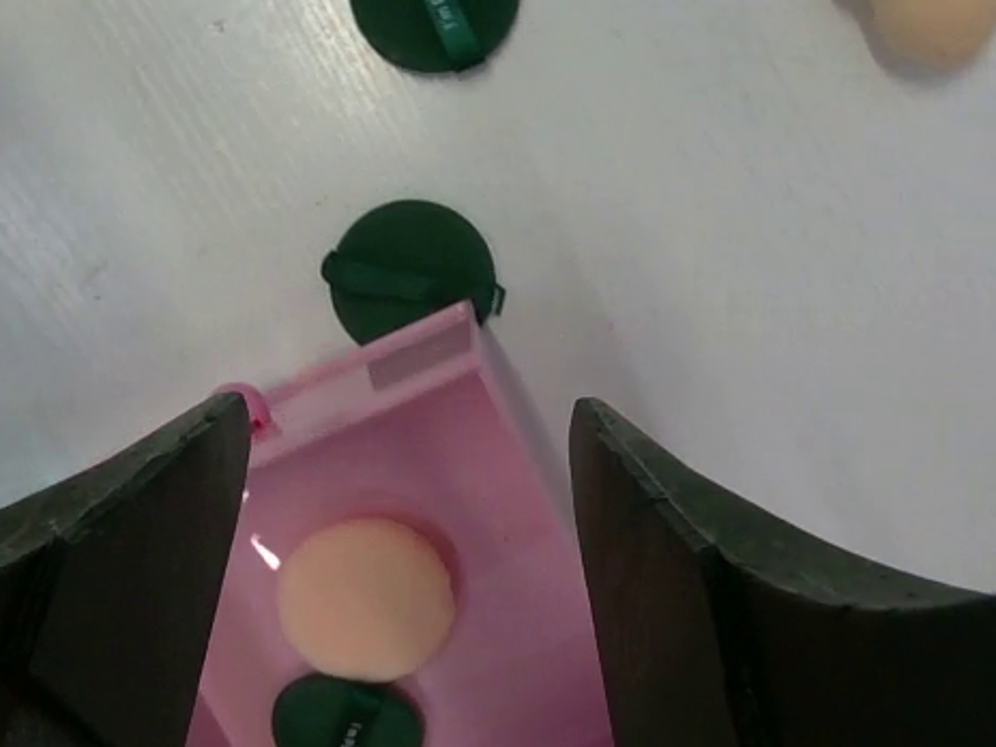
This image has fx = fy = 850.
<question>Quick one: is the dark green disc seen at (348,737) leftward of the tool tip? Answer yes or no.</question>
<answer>Yes.</answer>
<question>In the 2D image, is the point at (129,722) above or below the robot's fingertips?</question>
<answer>Below.</answer>
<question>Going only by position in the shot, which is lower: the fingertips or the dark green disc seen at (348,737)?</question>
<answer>The dark green disc seen at (348,737).</answer>
